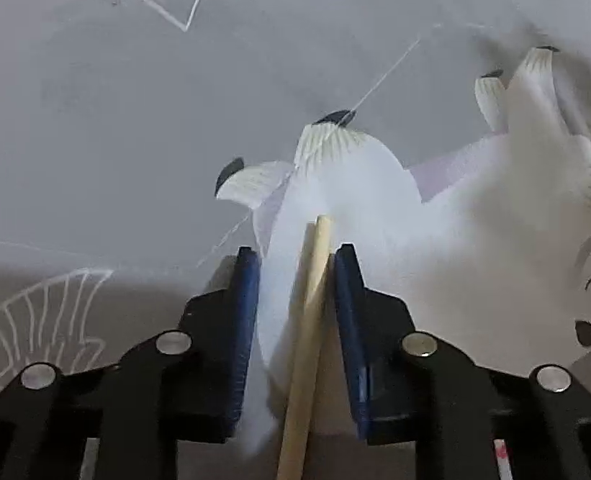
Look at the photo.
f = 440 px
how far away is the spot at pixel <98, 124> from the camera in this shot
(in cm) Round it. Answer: The depth is 15 cm.
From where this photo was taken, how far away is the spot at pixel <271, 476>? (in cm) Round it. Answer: 11 cm or so.
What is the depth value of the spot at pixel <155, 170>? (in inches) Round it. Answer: I'd say 6 in.
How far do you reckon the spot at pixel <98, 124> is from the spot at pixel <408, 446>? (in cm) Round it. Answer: It's about 15 cm.
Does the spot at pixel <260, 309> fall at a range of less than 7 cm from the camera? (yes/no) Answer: no
